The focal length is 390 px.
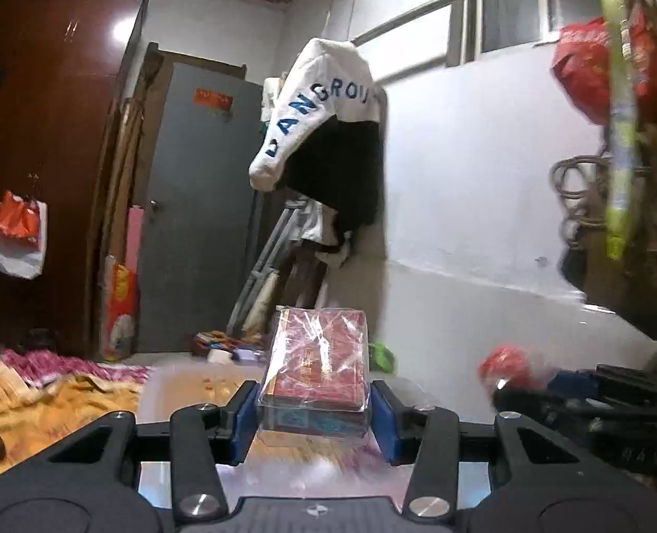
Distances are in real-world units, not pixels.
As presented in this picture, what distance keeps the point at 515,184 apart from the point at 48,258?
7.207 feet

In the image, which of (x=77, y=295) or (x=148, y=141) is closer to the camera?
(x=77, y=295)

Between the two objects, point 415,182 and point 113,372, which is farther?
point 415,182

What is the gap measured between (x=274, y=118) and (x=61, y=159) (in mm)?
1397

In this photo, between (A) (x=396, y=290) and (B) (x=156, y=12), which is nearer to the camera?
(A) (x=396, y=290)

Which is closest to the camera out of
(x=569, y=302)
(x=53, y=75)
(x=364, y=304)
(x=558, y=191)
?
(x=558, y=191)

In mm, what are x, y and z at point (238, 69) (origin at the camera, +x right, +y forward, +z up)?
(-641, 2537, 1463)

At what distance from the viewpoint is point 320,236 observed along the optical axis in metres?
1.454

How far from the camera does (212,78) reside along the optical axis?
2.339 metres

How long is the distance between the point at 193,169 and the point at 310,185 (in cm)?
145.6

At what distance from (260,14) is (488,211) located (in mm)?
2647

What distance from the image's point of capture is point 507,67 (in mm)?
915

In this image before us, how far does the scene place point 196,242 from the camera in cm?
248.5

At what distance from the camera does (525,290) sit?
0.838 meters

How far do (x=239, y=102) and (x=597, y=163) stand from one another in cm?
241.8

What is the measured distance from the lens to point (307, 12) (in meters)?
2.233

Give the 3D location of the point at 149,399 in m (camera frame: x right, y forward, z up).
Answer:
(-0.140, 0.268, -0.102)

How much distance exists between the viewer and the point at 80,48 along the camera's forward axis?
163.2cm

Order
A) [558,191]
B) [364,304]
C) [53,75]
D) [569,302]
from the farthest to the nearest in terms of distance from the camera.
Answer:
[53,75] → [364,304] → [569,302] → [558,191]

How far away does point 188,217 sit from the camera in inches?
95.62

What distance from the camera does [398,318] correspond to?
123.6cm

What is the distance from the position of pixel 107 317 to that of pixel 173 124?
1.294 m

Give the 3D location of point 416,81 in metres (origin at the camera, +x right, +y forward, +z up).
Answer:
(0.318, 1.258, 0.669)
